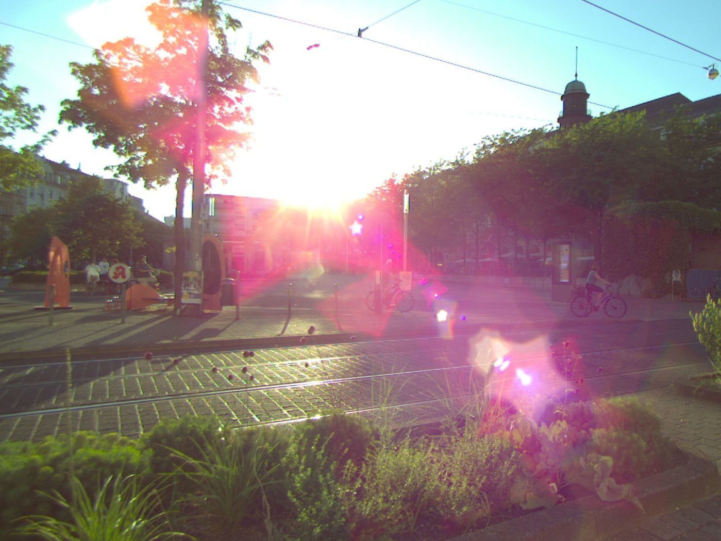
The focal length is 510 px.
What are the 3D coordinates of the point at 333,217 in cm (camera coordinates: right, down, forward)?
(-406, -788, 7947)

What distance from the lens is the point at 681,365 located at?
732cm

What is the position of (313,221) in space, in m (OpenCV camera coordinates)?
(-6.61, -6.85, 74.43)

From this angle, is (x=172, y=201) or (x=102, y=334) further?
(x=172, y=201)

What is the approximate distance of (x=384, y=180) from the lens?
54412mm

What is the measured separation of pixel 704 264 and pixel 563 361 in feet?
99.7

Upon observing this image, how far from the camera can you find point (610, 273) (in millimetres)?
28362

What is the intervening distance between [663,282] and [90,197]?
31.6m

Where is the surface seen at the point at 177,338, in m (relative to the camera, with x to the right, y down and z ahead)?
(-3.30, 1.18, 9.62)

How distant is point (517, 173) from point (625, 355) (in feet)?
117

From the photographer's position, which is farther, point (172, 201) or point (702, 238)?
point (702, 238)

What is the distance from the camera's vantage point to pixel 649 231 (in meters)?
25.9

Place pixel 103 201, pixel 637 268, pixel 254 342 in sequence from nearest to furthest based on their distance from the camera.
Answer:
pixel 254 342 → pixel 637 268 → pixel 103 201

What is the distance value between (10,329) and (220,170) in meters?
6.54

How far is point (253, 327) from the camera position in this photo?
40.4ft

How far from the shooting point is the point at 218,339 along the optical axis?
9.70 meters

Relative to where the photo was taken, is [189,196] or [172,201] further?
[172,201]

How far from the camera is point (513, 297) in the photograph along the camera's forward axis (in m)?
22.5

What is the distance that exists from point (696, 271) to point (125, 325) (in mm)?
28087

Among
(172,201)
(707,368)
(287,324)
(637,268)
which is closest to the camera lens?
(707,368)

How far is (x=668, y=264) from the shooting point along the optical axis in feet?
82.4

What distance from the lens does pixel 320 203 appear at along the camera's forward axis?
77692 millimetres

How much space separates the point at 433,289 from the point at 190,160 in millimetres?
17461
